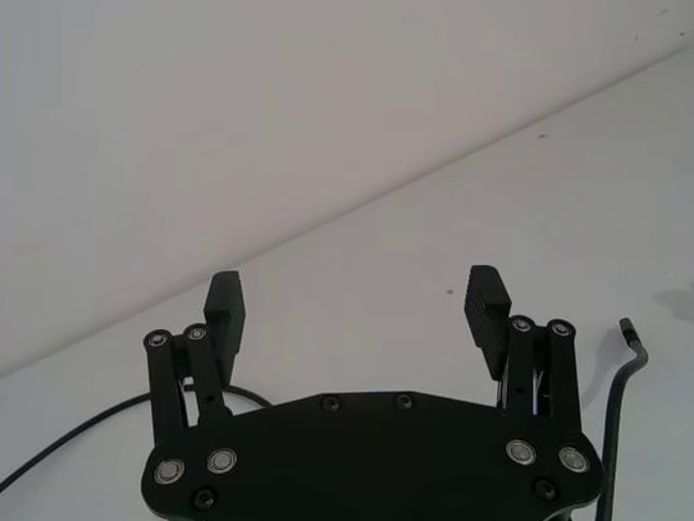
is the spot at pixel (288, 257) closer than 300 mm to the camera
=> No.
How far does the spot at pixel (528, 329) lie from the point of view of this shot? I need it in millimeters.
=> 147 mm.
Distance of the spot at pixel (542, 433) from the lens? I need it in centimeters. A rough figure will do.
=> 11 cm.
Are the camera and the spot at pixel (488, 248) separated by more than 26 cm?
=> Yes.
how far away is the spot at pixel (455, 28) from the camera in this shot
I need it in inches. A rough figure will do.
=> 20 in.
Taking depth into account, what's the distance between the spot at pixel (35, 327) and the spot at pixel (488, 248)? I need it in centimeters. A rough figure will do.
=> 41 cm.
